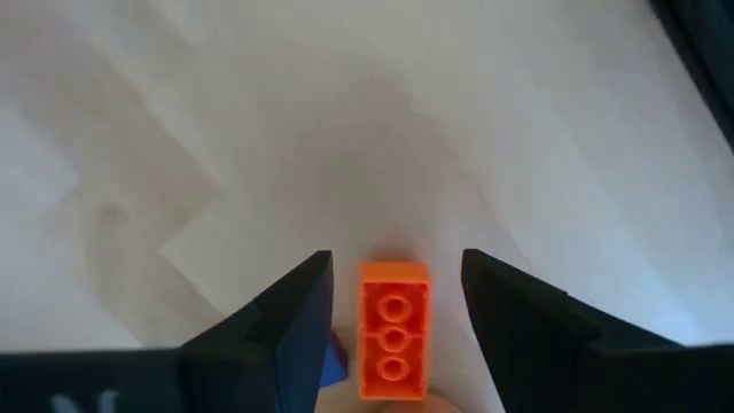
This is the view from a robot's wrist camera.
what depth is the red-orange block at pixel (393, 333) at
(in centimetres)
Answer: 15.3
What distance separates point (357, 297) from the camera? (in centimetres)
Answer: 16.9
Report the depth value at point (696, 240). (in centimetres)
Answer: 15.4
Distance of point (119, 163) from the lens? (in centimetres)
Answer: 16.1
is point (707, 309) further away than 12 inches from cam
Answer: No.
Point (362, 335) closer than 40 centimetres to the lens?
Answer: Yes.
